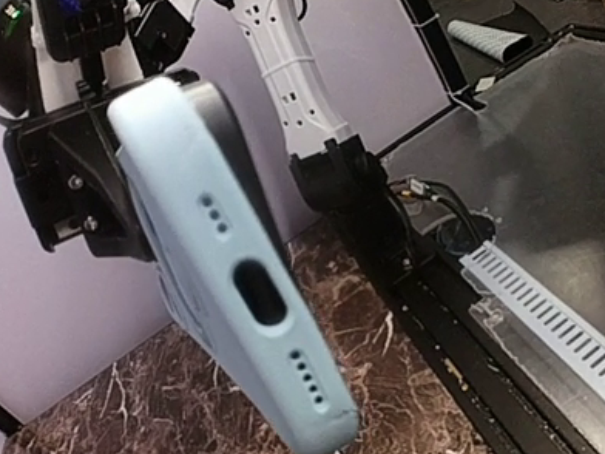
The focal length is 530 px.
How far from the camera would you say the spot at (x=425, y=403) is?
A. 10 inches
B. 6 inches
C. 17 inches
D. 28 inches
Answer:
C
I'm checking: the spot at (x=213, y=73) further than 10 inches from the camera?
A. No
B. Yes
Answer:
B
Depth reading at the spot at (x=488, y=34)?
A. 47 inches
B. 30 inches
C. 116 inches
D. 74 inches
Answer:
C
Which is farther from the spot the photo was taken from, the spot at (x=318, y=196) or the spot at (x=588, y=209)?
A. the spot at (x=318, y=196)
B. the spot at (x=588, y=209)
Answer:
A
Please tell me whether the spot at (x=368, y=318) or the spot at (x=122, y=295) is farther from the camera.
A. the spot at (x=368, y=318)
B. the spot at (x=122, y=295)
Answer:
B
